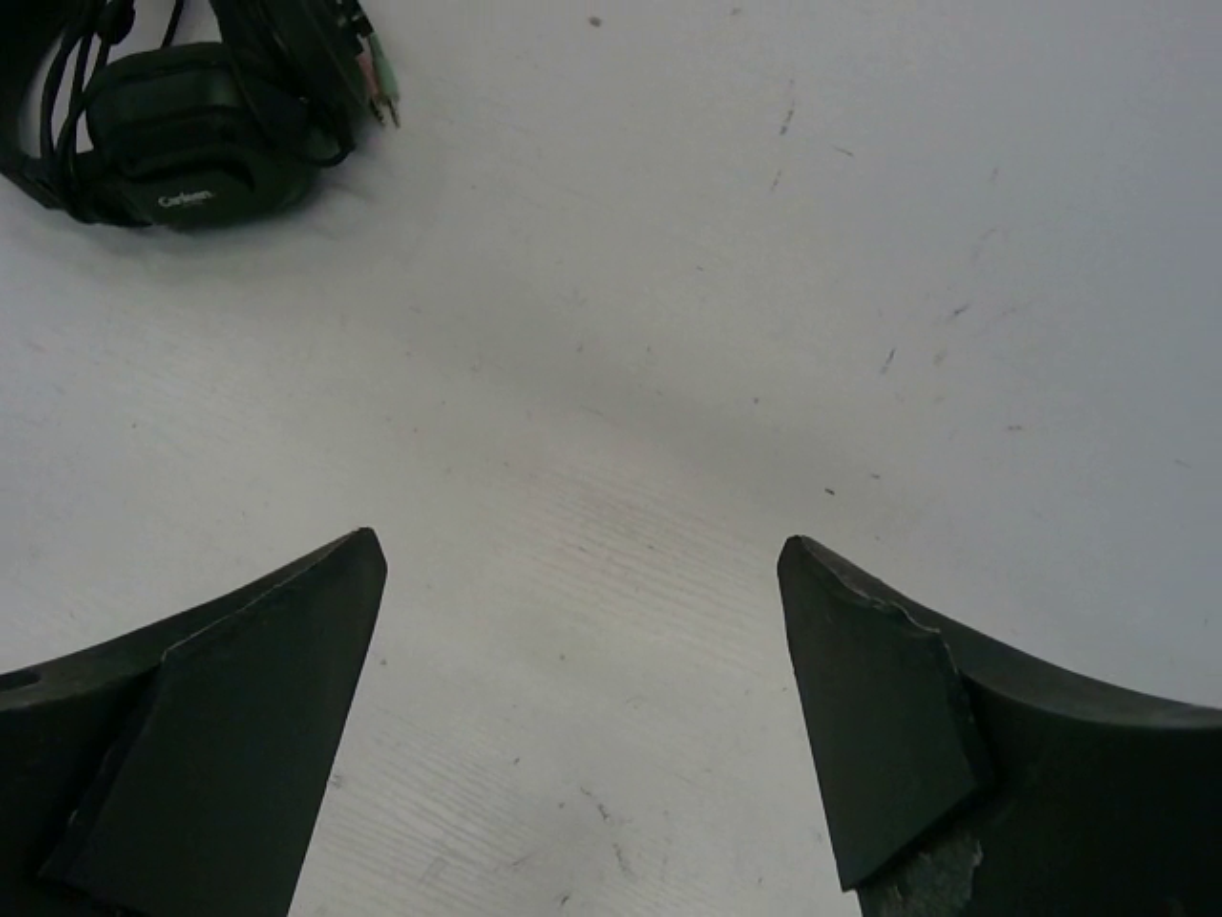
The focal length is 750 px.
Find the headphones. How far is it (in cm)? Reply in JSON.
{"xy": [193, 113], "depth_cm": 29.1}
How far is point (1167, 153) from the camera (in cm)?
37.0
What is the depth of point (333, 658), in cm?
12.5
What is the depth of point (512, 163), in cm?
36.1
